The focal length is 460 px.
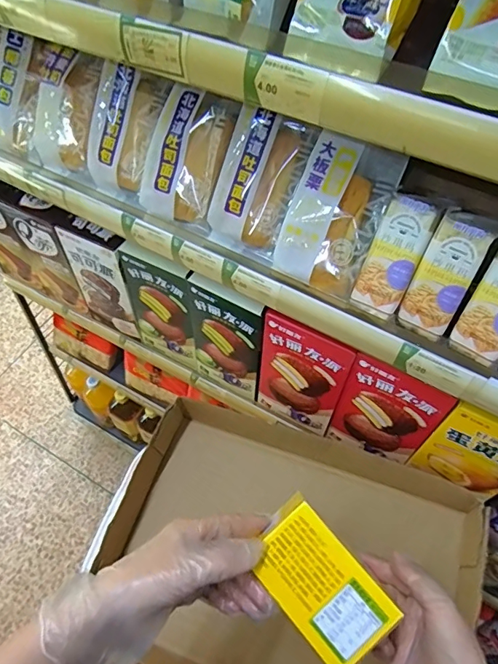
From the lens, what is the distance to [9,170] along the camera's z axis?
0.62m

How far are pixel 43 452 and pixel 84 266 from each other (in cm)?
88.6

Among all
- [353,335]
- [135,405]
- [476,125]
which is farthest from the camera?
[135,405]

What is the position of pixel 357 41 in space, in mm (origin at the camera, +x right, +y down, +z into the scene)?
(80, -216, 342)

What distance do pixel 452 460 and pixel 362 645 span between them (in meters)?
0.30

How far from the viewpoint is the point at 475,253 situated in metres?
0.39

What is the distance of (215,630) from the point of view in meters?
0.54

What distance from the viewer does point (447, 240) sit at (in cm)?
40.2

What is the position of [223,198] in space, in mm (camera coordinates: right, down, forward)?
(-28, -143, 492)

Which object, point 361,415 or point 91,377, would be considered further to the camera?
point 91,377

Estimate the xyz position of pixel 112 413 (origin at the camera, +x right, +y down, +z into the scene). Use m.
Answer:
(-0.336, 0.200, 1.131)

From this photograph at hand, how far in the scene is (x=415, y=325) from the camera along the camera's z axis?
0.45 meters

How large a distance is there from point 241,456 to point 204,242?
308mm

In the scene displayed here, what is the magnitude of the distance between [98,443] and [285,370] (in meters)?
0.96

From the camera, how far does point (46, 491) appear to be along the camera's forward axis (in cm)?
130.6

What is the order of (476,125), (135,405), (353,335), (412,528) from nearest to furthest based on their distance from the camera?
(476,125) → (353,335) → (412,528) → (135,405)

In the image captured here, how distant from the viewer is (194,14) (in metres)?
0.39

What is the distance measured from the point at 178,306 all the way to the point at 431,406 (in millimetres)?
360

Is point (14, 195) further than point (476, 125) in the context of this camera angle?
Yes

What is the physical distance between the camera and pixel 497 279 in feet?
1.31

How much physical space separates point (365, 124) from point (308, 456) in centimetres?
41.3

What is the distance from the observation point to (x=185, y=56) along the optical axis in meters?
0.39
